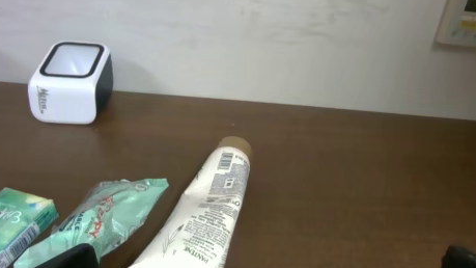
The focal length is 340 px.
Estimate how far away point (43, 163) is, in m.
0.40
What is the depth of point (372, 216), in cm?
38.2
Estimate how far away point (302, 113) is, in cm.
61.5
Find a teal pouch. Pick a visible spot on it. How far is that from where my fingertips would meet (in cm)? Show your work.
Where the fingertips would meet: at (263, 263), depth ≈ 9.5 cm
Teal pouch: at (109, 215), depth ≈ 28.5 cm
Ahead = object depth - fingertip depth = 28.5 - 9.5 = 19.0 cm
Right of the fingertips ≈ -13.2 cm
Down from the fingertips ≈ 2.9 cm
Distance = sqrt(ahead^2 + right^2 + down^2) = sqrt(19.0^2 + (-13.2)^2 + 2.9^2) = 23.3 cm
